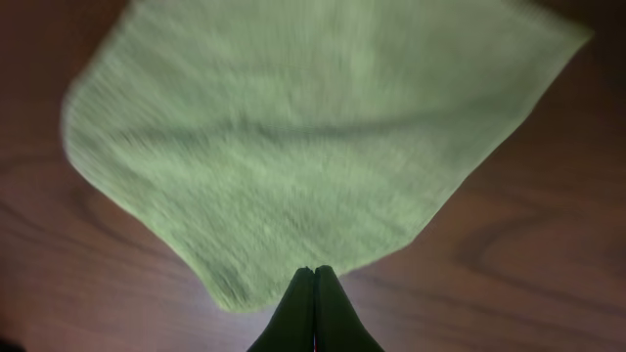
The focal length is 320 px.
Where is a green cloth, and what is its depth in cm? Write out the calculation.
Position in the image: (286, 122)
Opposite edges: (68, 155), (487, 155)
Size in pixels = 487 - 68 = 419 px
Actual size ≈ 35.1 cm
Depth = focal length · actual size / size in pixels = 320 · 35.1 / 419 = 26.8 cm
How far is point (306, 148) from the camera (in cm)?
24.2
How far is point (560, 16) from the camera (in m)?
0.205
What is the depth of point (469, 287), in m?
0.221
